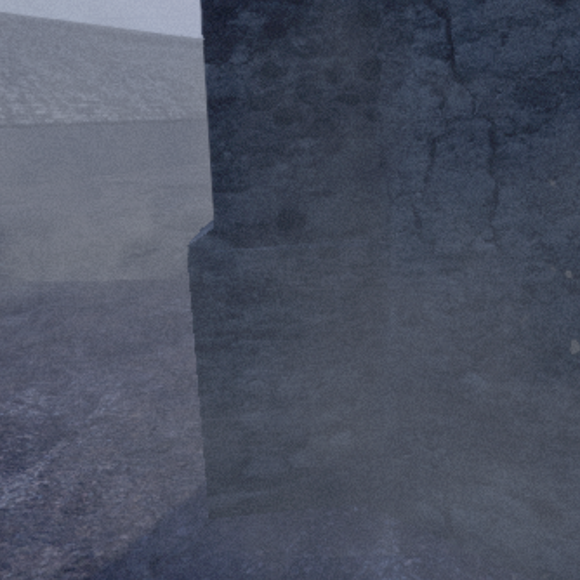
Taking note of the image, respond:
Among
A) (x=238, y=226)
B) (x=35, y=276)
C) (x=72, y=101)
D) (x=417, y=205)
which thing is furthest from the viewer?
(x=72, y=101)

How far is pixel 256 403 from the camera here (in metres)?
4.63

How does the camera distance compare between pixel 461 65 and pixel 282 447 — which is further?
pixel 282 447

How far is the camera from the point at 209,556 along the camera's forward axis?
457 cm

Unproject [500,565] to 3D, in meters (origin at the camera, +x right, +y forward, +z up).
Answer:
(1.54, 4.32, -1.94)

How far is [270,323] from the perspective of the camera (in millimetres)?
4417

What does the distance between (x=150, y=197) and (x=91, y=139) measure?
10.2m

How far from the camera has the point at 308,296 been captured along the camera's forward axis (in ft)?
14.3

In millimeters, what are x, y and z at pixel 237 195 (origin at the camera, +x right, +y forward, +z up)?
(-388, 4102, 729)

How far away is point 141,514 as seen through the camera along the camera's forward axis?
5.03 m

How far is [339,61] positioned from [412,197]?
1119mm

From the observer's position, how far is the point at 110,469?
563 centimetres

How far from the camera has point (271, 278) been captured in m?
4.30

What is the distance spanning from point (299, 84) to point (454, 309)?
1.97 m

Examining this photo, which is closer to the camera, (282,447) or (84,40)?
(282,447)

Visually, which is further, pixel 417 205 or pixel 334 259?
pixel 334 259

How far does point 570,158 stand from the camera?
3204 mm

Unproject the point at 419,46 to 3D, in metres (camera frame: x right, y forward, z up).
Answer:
(0.89, 3.55, 1.68)

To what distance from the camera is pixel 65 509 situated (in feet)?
16.9

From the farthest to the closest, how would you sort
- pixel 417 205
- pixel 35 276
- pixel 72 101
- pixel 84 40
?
pixel 84 40
pixel 72 101
pixel 35 276
pixel 417 205

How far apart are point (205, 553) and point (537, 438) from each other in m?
2.59

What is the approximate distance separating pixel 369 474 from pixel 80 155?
93.5 ft

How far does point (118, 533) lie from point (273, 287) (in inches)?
91.4
